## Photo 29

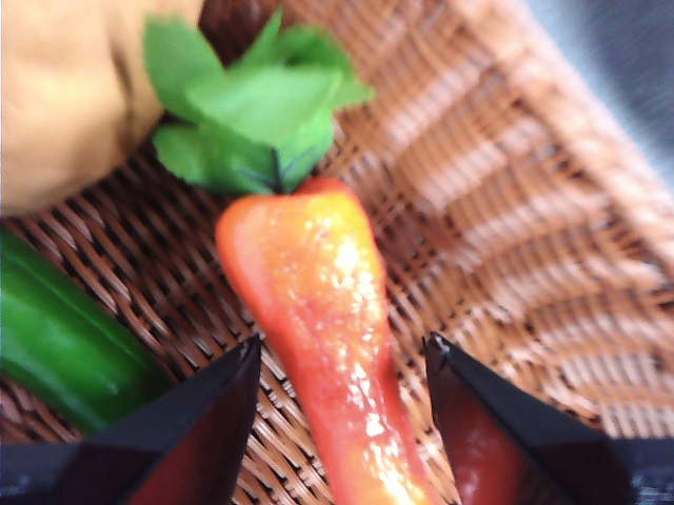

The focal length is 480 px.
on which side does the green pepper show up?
left
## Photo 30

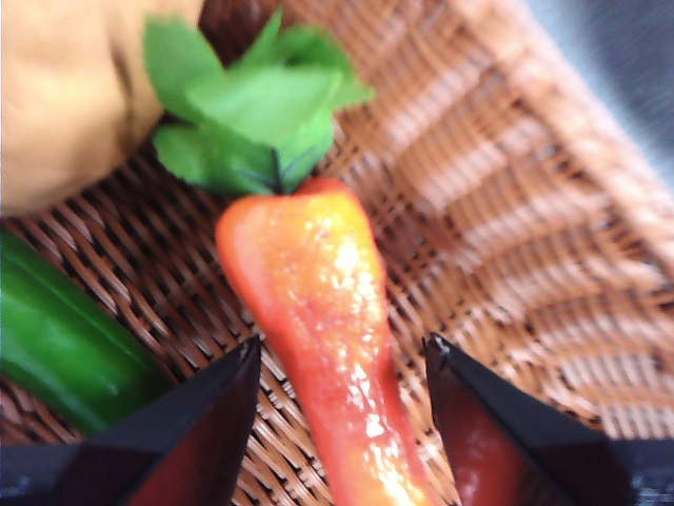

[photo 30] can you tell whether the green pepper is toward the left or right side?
left
